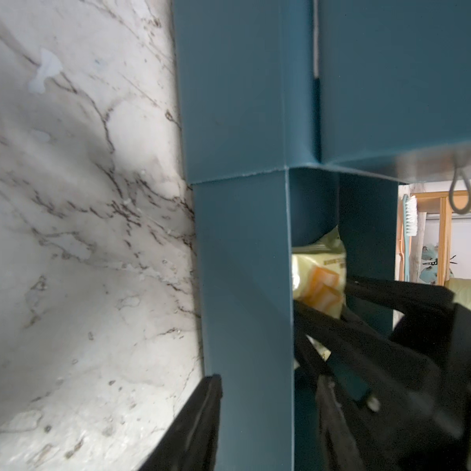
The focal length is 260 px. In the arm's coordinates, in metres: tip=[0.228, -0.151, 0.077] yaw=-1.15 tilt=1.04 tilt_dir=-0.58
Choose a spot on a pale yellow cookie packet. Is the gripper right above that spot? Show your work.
Pale yellow cookie packet: at (320, 281)
Going straight down, the gripper lands at: (164, 349)
Error right in the image ≈ 0.068 m
Error up in the image ≈ 0.029 m
Image right, in the arm's axes = (cos(yaw), sin(yaw)) = (cos(-1.15), sin(-1.15)) = (0.408, -0.913)
Image up, in the arm's axes = (-sin(yaw), cos(yaw)) = (0.913, 0.408)
Move = error right × image right + error up × image up = 0.068 × (0.408, -0.913) + 0.029 × (0.913, 0.408) = (0.054, -0.050) m
Goal = tip + move = (0.228, -0.151) + (0.054, -0.050) = (0.282, -0.201) m
Length of the move = √(0.054² + (-0.050)²) = 0.074 m
Lined up (within 0.02 m)? 0.074 ≥ 0.02, so no
